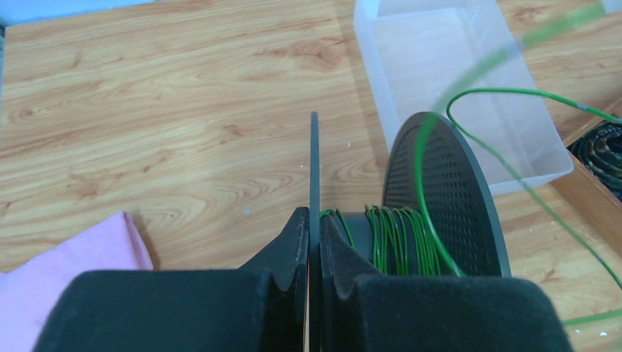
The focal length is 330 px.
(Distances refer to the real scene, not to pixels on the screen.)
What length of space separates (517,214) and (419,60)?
236 mm

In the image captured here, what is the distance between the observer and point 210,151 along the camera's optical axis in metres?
0.405

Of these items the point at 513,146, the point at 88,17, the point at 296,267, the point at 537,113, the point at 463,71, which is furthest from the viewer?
the point at 88,17

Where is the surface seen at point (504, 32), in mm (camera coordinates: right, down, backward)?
(242, -180, -402)

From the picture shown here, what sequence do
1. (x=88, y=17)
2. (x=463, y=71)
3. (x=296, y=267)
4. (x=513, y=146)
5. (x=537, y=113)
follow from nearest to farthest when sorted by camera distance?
1. (x=296, y=267)
2. (x=537, y=113)
3. (x=513, y=146)
4. (x=463, y=71)
5. (x=88, y=17)

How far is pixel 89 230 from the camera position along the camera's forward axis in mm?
338

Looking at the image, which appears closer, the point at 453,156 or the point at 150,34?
the point at 453,156

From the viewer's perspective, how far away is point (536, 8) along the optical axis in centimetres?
48.0

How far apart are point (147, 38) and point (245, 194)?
279 millimetres

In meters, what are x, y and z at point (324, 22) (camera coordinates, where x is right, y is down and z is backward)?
(0.020, -0.222, -0.472)

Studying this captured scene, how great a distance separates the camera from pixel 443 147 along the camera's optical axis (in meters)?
0.156

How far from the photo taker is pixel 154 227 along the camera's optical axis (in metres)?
0.372

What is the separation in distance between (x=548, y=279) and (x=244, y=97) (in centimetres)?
41.7

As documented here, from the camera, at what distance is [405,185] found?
20.1 centimetres

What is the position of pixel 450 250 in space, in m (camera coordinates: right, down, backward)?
(0.063, 0.034, -0.145)

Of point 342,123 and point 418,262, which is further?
point 342,123

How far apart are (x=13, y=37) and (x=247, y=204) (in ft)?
1.388

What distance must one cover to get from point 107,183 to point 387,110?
13.44 inches

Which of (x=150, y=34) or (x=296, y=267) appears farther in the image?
(x=150, y=34)

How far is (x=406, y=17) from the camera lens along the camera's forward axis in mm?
471

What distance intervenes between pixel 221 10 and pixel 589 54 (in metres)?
0.530

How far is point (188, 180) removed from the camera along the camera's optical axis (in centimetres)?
39.2

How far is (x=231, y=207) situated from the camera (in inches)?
14.95
